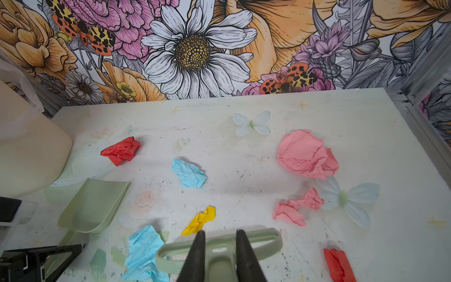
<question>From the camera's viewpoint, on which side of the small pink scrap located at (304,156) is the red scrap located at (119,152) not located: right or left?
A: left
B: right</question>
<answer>B: right</answer>
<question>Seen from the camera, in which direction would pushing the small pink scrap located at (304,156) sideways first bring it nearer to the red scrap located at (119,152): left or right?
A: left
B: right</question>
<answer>A: left</answer>
